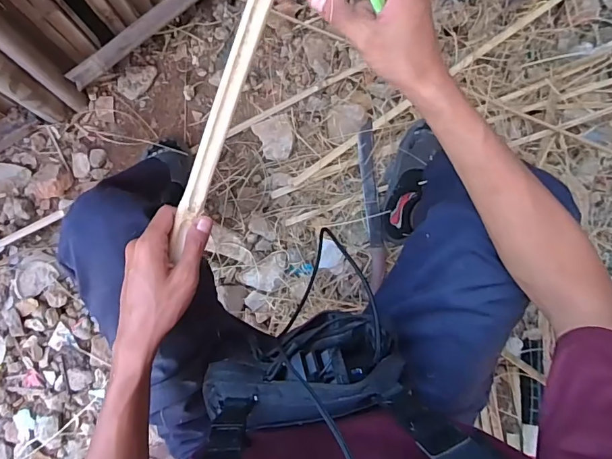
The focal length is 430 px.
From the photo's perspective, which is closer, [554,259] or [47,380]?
[554,259]

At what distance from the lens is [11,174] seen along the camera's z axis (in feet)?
3.57

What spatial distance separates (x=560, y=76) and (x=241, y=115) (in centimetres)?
76.7

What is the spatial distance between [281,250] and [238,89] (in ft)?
2.15

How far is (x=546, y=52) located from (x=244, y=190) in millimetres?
790

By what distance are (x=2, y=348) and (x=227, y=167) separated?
2.402 ft

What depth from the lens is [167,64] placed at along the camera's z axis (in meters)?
1.11

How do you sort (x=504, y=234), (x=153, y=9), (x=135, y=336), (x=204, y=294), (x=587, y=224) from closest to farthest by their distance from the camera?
(x=135, y=336) < (x=504, y=234) < (x=204, y=294) < (x=153, y=9) < (x=587, y=224)

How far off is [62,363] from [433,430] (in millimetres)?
973

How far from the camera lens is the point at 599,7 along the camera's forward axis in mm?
1107

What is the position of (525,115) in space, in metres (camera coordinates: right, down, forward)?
(0.511, -0.268, 1.051)

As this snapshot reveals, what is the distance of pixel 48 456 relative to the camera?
99.9 cm

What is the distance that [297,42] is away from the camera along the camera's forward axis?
1.09 meters

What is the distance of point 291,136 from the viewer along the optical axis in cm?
106.4

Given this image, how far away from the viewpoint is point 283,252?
1.04m

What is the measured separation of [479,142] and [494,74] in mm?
757

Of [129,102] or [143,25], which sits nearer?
[143,25]

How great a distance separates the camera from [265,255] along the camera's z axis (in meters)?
1.04

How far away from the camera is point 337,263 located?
1.05m

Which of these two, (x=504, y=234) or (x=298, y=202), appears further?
(x=298, y=202)

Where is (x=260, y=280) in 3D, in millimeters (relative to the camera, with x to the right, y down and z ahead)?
(-111, 123, 1026)

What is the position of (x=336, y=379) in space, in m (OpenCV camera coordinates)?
(0.034, 0.172, 0.496)

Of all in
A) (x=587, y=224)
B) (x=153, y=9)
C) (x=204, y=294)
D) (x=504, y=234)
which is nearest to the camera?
(x=504, y=234)
